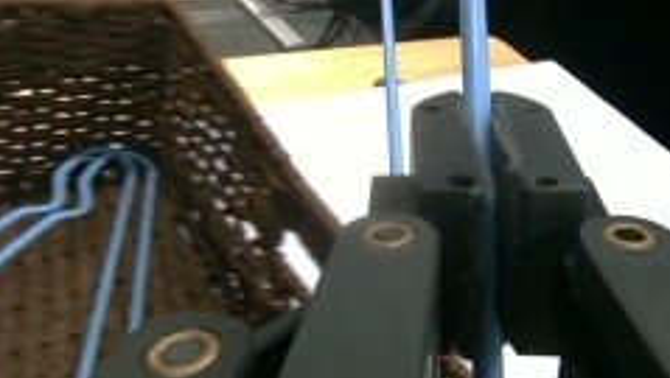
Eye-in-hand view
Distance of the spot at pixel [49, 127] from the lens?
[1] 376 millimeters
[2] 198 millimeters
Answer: [1]
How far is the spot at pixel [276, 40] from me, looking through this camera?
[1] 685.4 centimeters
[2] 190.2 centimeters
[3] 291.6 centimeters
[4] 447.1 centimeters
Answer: [2]
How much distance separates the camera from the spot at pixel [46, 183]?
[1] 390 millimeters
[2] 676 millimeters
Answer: [1]
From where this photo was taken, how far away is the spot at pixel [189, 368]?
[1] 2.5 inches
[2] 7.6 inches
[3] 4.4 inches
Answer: [1]
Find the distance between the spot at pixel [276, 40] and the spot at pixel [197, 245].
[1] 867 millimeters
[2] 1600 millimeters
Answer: [2]
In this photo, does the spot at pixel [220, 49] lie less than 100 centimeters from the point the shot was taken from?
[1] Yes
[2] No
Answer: [2]
